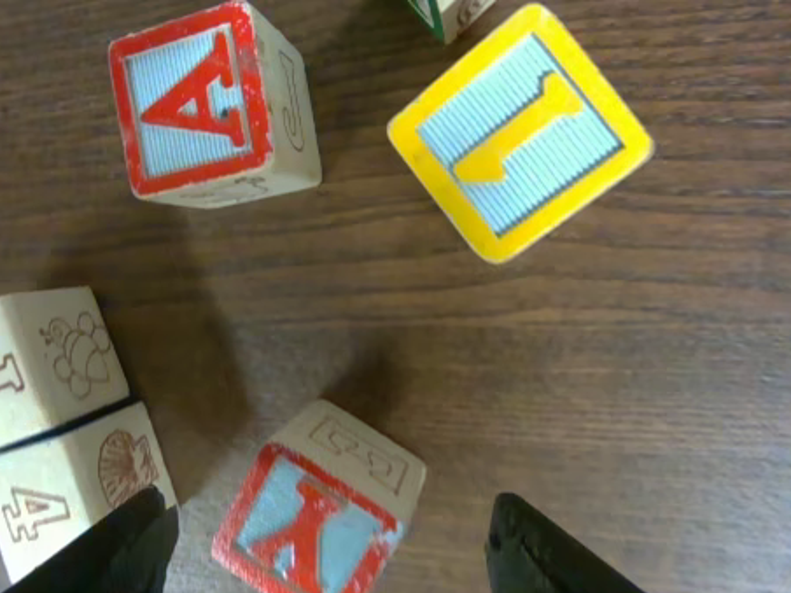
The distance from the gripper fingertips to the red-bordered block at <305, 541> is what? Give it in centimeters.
1.4
